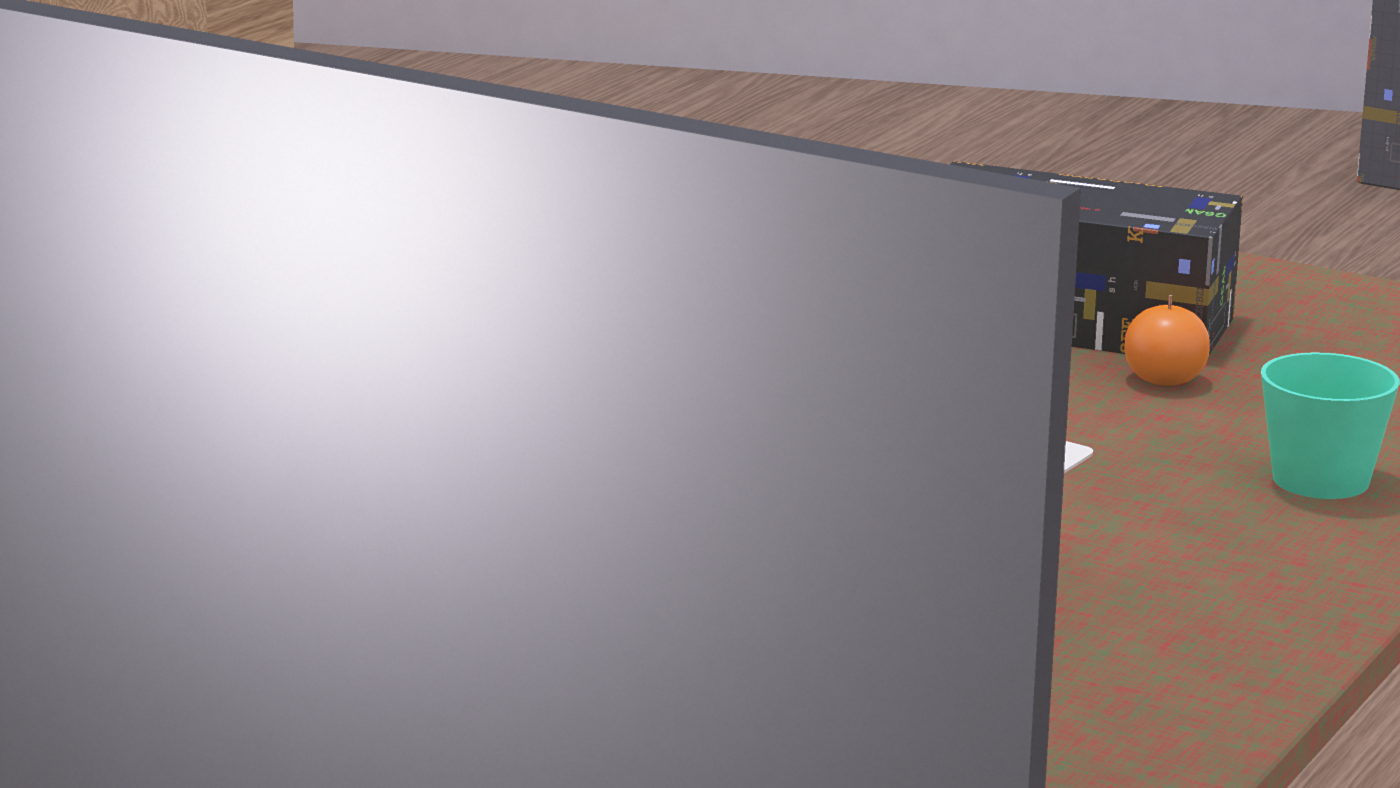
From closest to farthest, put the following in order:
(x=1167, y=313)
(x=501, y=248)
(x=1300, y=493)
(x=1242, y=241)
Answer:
(x=501, y=248) < (x=1300, y=493) < (x=1167, y=313) < (x=1242, y=241)

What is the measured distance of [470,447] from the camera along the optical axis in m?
1.709

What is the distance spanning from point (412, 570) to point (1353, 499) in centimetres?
82.7

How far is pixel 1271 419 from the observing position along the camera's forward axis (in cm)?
234.2

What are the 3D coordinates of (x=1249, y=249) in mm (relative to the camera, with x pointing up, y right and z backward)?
(199, 756, -4818)

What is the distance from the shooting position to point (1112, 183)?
8.730ft

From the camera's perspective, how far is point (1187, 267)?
2.557 m

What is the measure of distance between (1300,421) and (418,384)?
808 mm

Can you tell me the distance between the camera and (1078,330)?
260.3cm

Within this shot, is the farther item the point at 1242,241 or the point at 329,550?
the point at 1242,241

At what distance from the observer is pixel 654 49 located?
5.633 metres

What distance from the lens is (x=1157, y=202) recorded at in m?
2.618

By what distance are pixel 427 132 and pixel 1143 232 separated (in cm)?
100.4

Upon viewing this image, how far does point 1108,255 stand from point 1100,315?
47 mm

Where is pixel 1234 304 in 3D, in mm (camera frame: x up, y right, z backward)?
(68, 408, -2669)

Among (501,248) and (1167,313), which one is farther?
(1167,313)

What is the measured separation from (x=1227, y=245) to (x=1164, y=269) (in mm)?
69

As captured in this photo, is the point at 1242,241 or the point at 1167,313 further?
the point at 1242,241

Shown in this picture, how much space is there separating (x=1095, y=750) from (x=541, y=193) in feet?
1.780

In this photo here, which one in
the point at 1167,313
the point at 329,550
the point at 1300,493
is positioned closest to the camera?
the point at 329,550

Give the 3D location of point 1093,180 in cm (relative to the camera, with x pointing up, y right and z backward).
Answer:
(16.3, 30.0, -266.7)

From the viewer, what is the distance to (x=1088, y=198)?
103.33 inches

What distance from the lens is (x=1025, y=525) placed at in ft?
5.138
